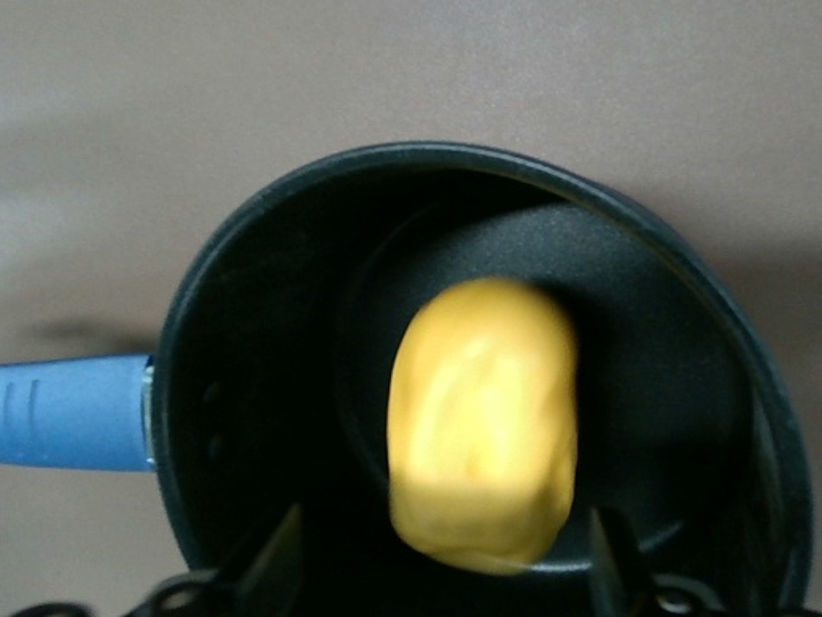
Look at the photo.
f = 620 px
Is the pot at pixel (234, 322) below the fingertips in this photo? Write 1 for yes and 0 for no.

0

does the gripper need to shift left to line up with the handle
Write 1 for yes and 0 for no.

1

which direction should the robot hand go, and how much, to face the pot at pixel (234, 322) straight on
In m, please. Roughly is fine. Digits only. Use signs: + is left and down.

(0.06, -0.05)

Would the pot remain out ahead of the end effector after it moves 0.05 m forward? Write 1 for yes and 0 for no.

0

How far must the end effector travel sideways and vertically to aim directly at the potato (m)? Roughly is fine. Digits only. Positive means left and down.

(-0.01, -0.03)

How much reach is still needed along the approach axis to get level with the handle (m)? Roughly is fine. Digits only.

0.02

